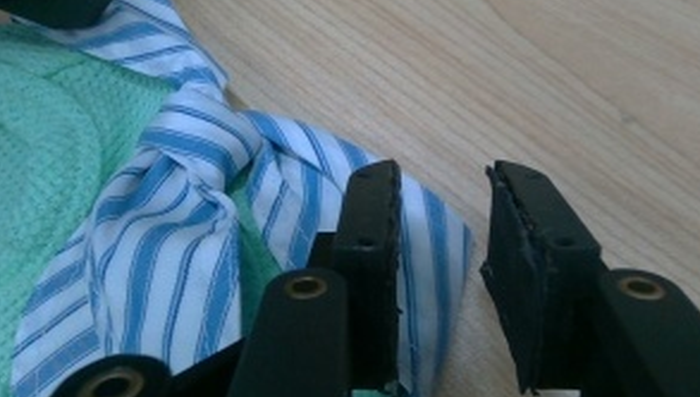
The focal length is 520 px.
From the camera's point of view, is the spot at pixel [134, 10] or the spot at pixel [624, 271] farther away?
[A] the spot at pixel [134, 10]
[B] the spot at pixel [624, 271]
A
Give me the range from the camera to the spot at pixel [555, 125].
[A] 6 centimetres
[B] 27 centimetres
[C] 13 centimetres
C
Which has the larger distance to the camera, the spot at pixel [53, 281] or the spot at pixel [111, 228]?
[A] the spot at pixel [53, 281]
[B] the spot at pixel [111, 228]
A
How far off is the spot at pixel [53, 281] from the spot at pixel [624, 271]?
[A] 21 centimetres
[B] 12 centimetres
B
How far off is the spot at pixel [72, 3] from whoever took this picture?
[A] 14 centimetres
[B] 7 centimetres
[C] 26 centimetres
A
